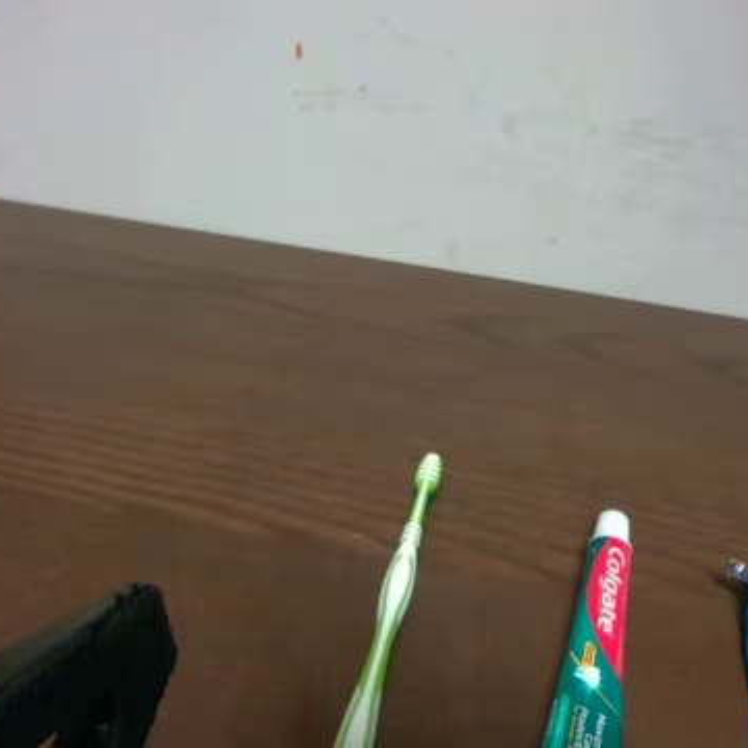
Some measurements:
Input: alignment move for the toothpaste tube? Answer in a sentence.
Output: Translate 43 millimetres to the right and 152 millimetres down.
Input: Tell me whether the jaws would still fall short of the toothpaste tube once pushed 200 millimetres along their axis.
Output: no
